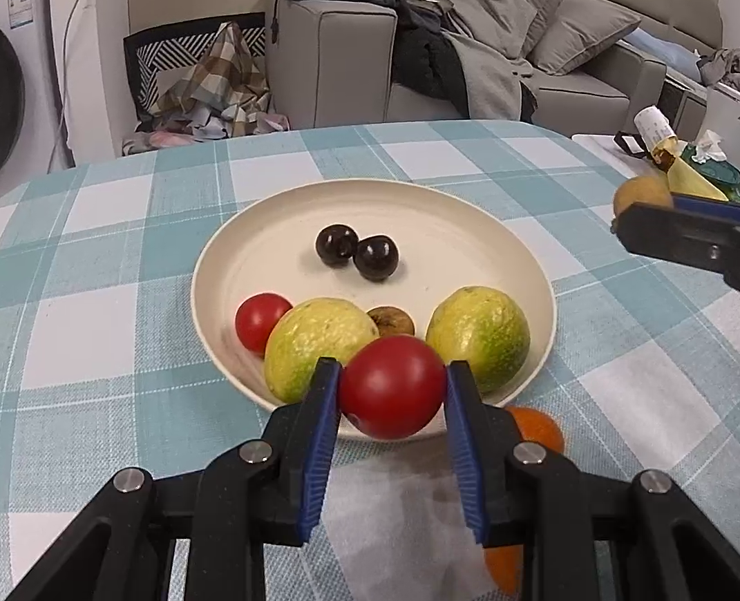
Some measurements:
**Question:** Find the distance between the side table near column 602, row 144 and the camera.
A: 154.6 centimeters
B: 327.7 centimeters
C: 694.5 centimeters
D: 72.9 centimeters
**Answer:** D

**Question:** What's the depth to the red tomato near column 391, row 395?
A: 10.9 centimeters
B: 22.6 centimeters
**Answer:** A

**Question:** how far away is the grey sofa near column 333, row 64 from the red tomato near column 391, row 395
A: 88.0 centimeters
B: 179.3 centimeters
C: 745.1 centimeters
D: 365.5 centimeters
**Answer:** A

**Question:** Quick one: depth of the teal checked cloth near column 59, row 271?
A: 23.9 centimeters
B: 39.7 centimeters
C: 66.1 centimeters
D: 110.1 centimeters
**Answer:** A

